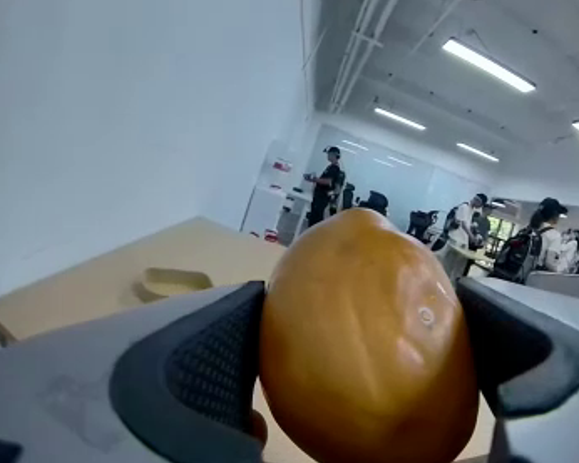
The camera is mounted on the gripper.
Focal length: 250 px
Question: Order the surface at column 440, row 52 and the surface at column 220, row 243 by distance to the camera: which is closest?
Answer: the surface at column 220, row 243

Question: When you look at this picture and think about how far things are from the camera, which would you say is nearer, the surface at column 419, row 167 or the surface at column 285, row 101?
Answer: the surface at column 285, row 101

Question: By how much does the camera's distance to the surface at column 427, row 111 exceed its distance to the surface at column 230, row 45 in meters? Round it.
Answer: 3.4 m

Question: i need the depth for the surface at column 417, row 157
(Unit: meters) Round it.
Answer: 4.4 m

Question: Using depth, how far is the surface at column 417, row 157 from the surface at column 440, row 52 in meters? Round it.
Answer: 2.2 m

